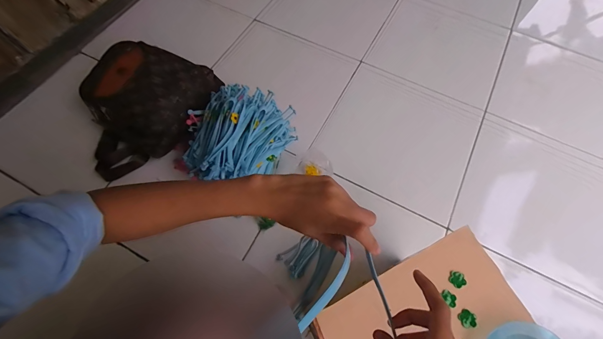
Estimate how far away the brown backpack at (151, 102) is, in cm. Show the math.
Edge pixels: (174, 53), (97, 173)
Actual size ≈ 36.1 cm
Size in pixels = sqrt((174 - 97)^2 + (173 - 53)^2) = 143 px
Focal length ≈ 300 px
Depth = focal length * actual size / size in pixels = 300 * 36.1 / 143 = 75.7 cm
